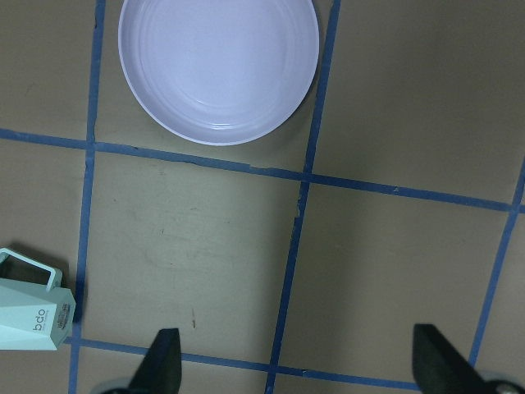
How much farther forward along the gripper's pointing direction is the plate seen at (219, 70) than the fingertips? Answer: That'd be 0.263 m.
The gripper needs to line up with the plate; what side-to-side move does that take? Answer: Around 0.062 m left.
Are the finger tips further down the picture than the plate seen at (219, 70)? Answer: Yes.
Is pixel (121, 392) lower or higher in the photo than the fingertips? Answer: Pixel (121, 392) is lower in the photo.
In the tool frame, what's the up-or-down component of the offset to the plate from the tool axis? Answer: Offset is 0.165 m up.
